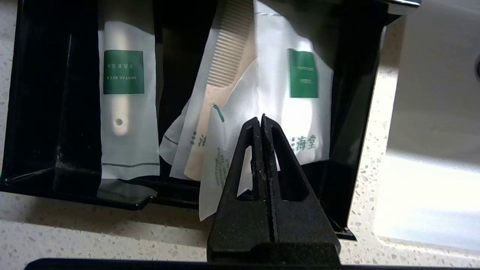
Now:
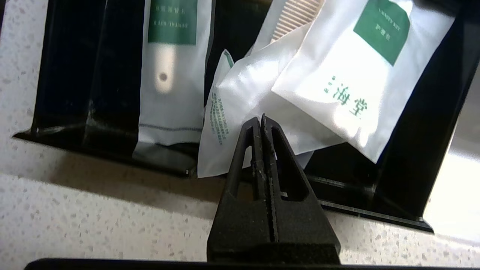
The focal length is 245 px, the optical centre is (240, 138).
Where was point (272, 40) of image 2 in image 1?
[209, 84]
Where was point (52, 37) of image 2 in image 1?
[16, 101]
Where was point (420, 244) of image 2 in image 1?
[370, 249]
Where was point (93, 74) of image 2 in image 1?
[60, 123]
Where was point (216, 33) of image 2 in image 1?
[165, 79]
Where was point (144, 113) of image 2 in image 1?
[105, 153]
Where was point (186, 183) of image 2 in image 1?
[150, 212]
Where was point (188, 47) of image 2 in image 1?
[138, 95]
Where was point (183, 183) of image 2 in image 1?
[148, 212]
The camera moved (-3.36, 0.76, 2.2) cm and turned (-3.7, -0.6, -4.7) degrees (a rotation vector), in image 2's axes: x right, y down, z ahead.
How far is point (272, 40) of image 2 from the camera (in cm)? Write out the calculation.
Match in image 1: (209, 84)
Lens distortion: small
With the camera's turn undone = (209, 84) rotated by (3.7, 0.6, 4.7) degrees = (216, 65)
Parallax in x = 216 − 272 = -56 px
Pixels from centre = 216 − 240 = -24 px
Depth = (focal length × move right − pixels from centre × move ahead) / parallax = (245 × (-3.36) − (-24) × 2.2) / (-56) = (-823.2 − (-52.8)) / (-56) = -770.4 / (-56) = 13.8 cm
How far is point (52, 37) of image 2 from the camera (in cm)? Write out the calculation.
Match in image 1: (16, 101)
Lens distortion: small
With the camera's turn undone = (16, 101) rotated by (3.7, 0.6, 4.7) degrees = (22, 67)
Parallax in x = 22 − 52 = -30 px
Pixels from centre = 22 − 240 = -218 px
Depth = (focal length × move right − pixels from centre × move ahead) / parallax = (245 × (-3.36) − (-218) × 2.2) / (-30) = (-823.2 − (-479.6)) / (-30) = -343.6 / (-30) = 11.5 cm
